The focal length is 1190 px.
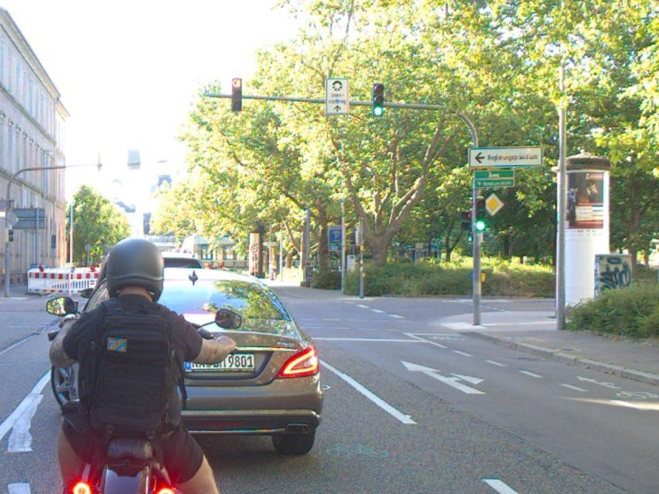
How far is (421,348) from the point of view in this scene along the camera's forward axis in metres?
22.5

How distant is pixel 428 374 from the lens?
55.6 ft

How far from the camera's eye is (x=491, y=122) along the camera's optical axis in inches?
2020

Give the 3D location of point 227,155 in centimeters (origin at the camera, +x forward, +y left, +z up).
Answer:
(7618, 657, 558)

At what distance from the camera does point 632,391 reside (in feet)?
51.2

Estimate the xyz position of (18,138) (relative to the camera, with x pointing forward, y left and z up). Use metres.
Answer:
(68.13, 18.09, 6.07)

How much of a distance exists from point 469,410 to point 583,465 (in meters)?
3.44

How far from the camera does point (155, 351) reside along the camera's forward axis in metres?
4.77

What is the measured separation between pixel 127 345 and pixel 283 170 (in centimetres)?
6558

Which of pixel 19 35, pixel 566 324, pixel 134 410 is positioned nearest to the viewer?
pixel 134 410

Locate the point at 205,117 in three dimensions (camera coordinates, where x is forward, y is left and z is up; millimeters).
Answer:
(74722, 7813, 7783)

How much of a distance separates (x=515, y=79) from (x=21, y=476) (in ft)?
153

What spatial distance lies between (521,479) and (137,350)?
481 centimetres

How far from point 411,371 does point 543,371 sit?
214 centimetres

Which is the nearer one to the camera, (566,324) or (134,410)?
(134,410)

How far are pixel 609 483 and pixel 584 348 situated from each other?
13646 millimetres

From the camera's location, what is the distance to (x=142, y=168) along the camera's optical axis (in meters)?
51.4

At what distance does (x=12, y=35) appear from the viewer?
63611 millimetres

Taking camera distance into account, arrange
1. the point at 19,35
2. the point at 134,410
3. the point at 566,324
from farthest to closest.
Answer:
the point at 19,35, the point at 566,324, the point at 134,410

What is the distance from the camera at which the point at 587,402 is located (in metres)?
14.3

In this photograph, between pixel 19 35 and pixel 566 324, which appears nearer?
pixel 566 324

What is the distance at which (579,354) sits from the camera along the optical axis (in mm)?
20792
